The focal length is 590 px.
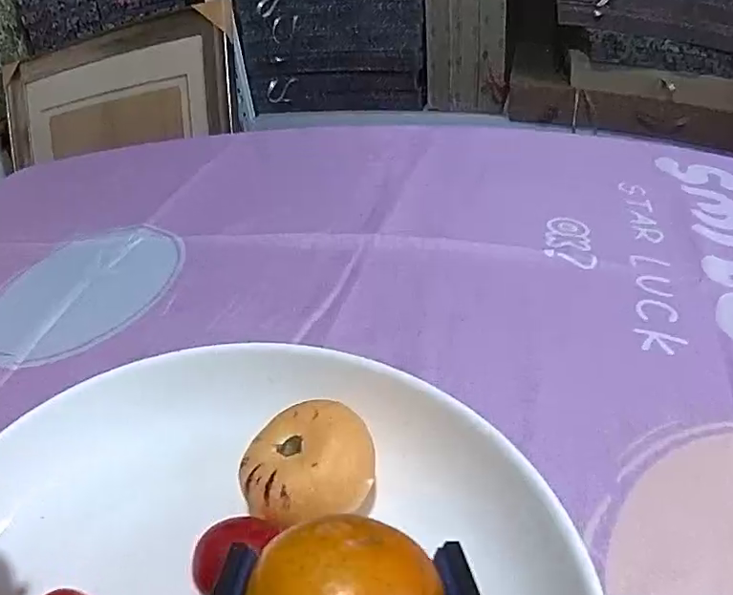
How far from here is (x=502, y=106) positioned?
1161 millimetres

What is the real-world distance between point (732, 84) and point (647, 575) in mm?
1132

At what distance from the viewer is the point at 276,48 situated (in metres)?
1.188

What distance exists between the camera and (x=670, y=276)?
31.0cm

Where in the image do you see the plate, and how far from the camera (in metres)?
(123, 446), 0.219 metres

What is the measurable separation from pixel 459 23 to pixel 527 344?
3.304 ft

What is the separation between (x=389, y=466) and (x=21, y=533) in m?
0.152

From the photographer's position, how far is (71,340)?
32.0 cm

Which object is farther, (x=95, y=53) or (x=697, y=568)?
(x=95, y=53)

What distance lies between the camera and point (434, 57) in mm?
1145

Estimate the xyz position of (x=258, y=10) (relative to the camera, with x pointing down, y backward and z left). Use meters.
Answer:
(-0.627, -1.144, 0.219)

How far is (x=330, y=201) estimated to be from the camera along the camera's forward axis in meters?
0.414

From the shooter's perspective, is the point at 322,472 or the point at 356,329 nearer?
the point at 322,472

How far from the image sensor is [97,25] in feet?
4.145

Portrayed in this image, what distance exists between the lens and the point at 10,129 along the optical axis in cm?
127.5

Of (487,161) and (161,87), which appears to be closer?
(487,161)

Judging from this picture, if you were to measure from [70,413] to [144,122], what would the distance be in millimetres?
1141

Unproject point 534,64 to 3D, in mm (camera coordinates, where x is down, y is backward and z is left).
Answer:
(-510, -1153, -354)
